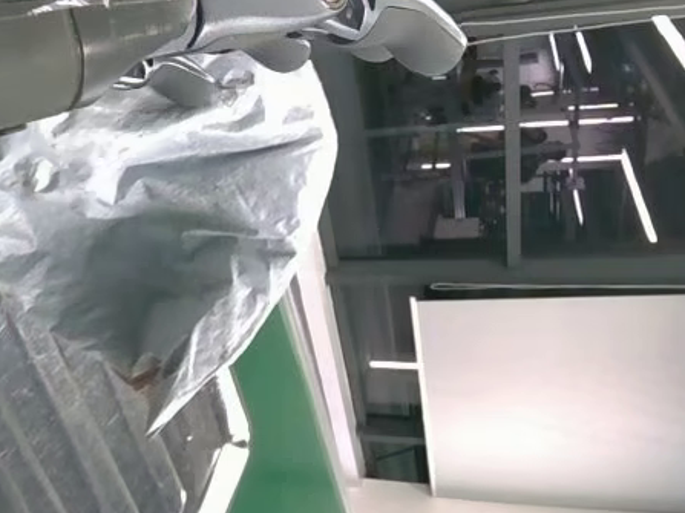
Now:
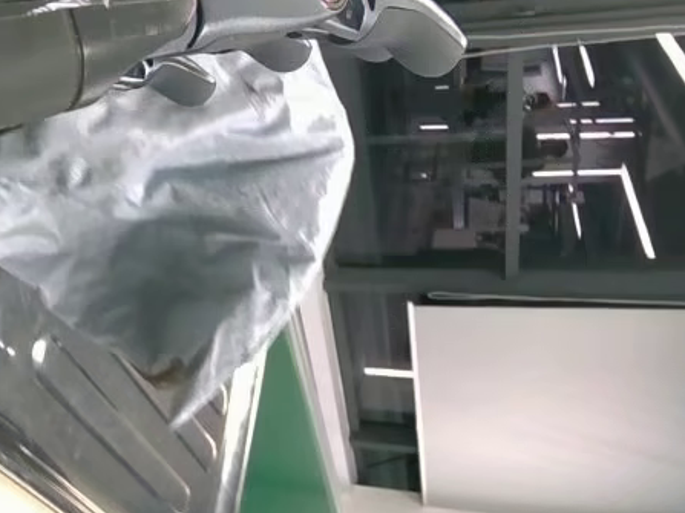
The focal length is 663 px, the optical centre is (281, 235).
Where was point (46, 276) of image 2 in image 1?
[21, 278]
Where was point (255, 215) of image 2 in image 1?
[231, 209]
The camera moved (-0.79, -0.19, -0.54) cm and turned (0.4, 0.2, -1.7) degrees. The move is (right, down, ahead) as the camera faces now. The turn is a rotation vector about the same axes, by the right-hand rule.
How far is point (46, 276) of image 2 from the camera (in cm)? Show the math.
Same point in image 1: (21, 278)
Lens distortion: small
With the camera's turn undone = (21, 278) rotated by (-0.4, -0.2, 1.7) degrees = (17, 275)
Shift in x = 17 − 46 = -29 px
Pixels from centre = 17 − 281 = -264 px
Depth = (focal length × move right − pixels from centre × move ahead) ÷ shift = (663 × (-0.79) − (-264) × (-0.54)) ÷ (-29) = (-523.77 − 142.56) ÷ (-29) = -666.33 ÷ (-29) = 23.0 cm
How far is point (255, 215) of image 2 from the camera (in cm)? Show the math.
Same point in image 1: (231, 209)
Lens distortion: small
With the camera's turn undone = (231, 209) rotated by (-0.4, -0.2, 1.7) degrees = (229, 212)
Shift in x = 229 − 255 = -26 px
Pixels from centre = 229 − 281 = -52 px
Depth = (focal length × move right − pixels from centre × move ahead) ÷ shift = (663 × (-0.79) − (-52) × (-0.54)) ÷ (-26) = (-523.77 − 28.08) ÷ (-26) = -551.85 ÷ (-26) = 21.2 cm
